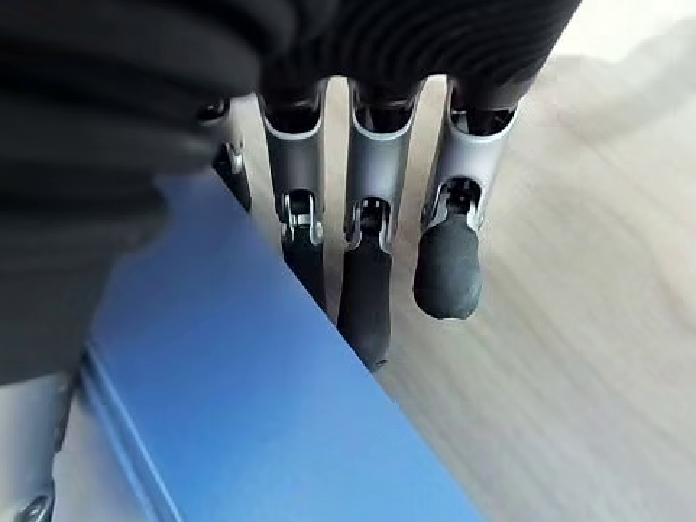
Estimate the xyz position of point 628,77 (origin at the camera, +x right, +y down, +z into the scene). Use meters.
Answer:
(0.082, -0.054, 0.156)

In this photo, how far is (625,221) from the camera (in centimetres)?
15.5

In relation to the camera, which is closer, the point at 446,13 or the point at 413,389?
the point at 446,13

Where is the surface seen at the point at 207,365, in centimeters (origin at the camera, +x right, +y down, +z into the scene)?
(-2.6, 1.9, 8.0)

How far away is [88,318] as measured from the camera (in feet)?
0.187

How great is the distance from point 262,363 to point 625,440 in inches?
5.05

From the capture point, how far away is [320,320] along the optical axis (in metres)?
0.089

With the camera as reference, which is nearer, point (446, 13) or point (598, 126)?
point (446, 13)

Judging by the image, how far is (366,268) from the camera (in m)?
0.146

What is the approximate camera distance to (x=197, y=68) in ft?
0.169

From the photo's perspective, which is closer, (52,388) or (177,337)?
(52,388)

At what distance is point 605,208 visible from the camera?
6.18 inches

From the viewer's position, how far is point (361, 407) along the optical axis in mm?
83

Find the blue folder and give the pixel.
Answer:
(288, 492)

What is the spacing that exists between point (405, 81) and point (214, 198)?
0.046m

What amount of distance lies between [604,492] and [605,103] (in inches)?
4.79

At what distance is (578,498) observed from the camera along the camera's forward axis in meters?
0.154

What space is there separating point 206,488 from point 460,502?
0.146ft
